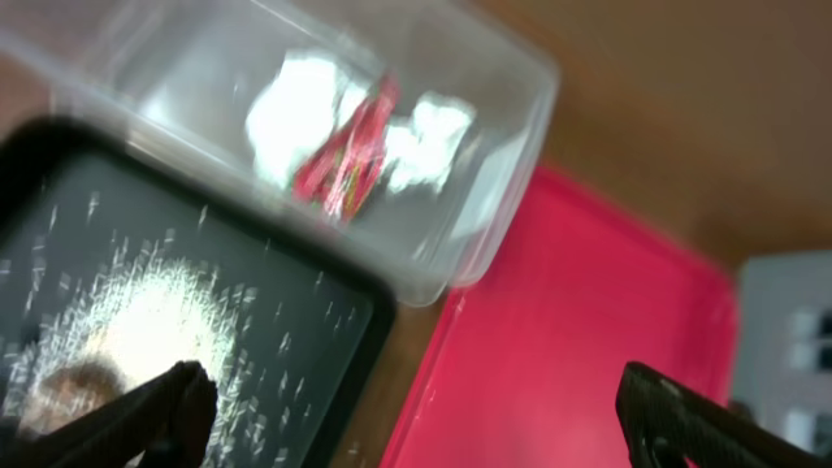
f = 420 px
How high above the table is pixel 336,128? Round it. 0.03 metres.
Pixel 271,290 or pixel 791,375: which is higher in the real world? Pixel 791,375.
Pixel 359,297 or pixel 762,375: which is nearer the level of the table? Pixel 359,297.
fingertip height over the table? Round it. 0.24 metres.
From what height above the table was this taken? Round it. 0.33 metres.
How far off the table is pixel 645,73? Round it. 0.02 metres.
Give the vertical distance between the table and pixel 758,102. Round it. 0.07 metres.
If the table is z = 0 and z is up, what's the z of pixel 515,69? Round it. 0.10 metres.
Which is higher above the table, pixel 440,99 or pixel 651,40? Pixel 651,40.
